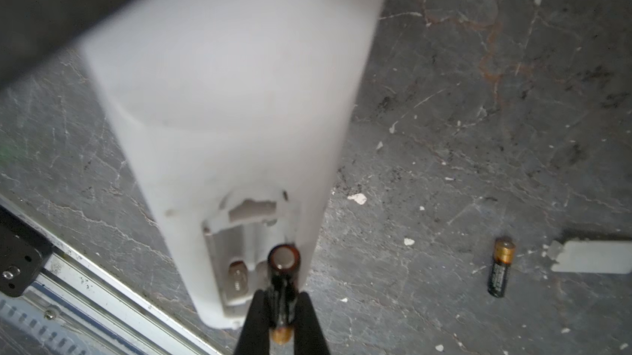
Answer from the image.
Splitting the photo into two halves along a vertical line through the gripper, is the spare battery near (500,266) missing from the right or left part?
Left.
To touch the remote near (236,90), would the camera have to travel farther than the spring near (236,279) is from it?
No.
Tapping the spare battery near (500,266) on its left side as the camera sees it: will that move the spare battery near (500,266) away from the remote near (236,90)?
Yes.
A robot ignoring depth compares the image sizes of the remote near (236,90) and the spare battery near (500,266). Would it underestimate or overestimate the true size of the spare battery near (500,266) relative to the remote near (236,90)?
Underestimate.
With y measured upward from the image's bottom edge, which of the remote near (236,90) or the spring near (236,279) comes first when sorting by y ascending?
The spring.
